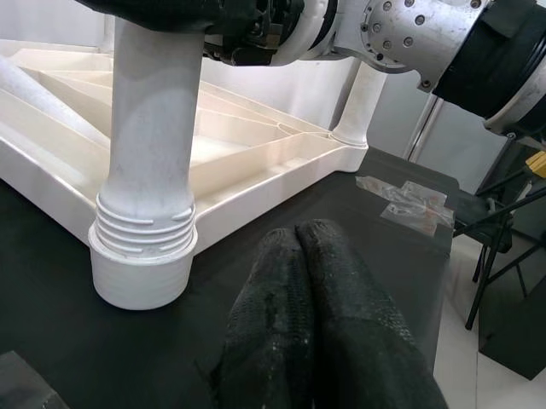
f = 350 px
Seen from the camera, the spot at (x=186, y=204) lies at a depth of 190 mm.
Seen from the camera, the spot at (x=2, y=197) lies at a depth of 246 mm.
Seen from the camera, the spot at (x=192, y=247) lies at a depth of 199 mm.
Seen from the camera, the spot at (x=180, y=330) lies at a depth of 189 mm.
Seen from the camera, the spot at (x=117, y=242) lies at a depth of 179 mm.
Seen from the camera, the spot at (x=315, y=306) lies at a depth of 67 mm.
